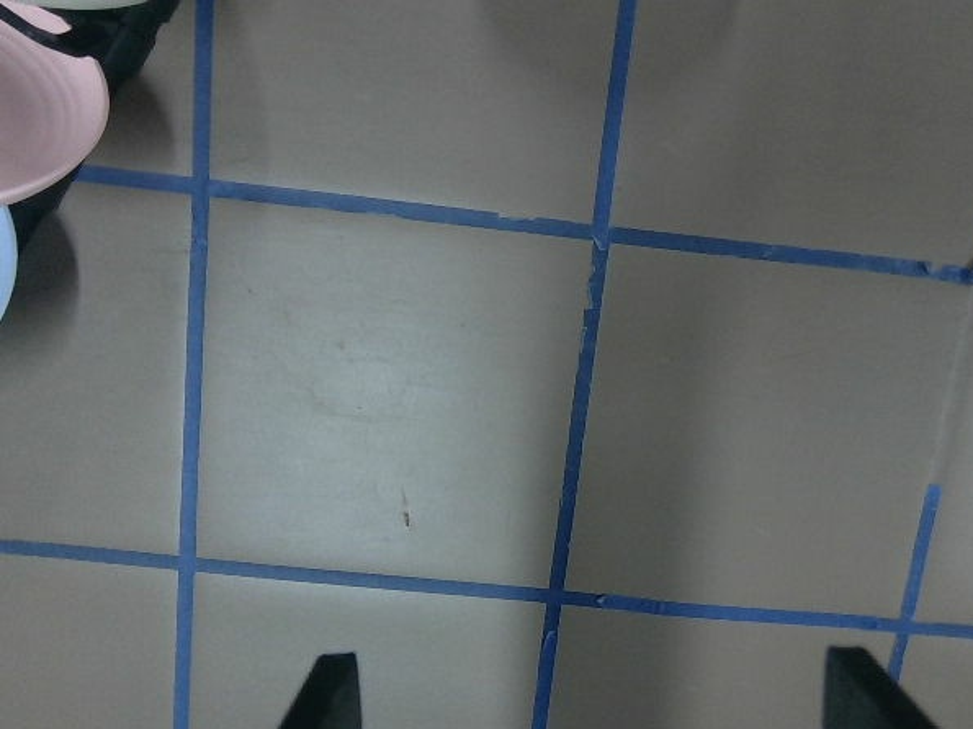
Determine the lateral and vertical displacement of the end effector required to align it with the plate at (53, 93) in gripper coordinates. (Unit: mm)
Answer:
266 mm left; 189 mm up
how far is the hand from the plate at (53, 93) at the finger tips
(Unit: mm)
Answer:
around 417 mm
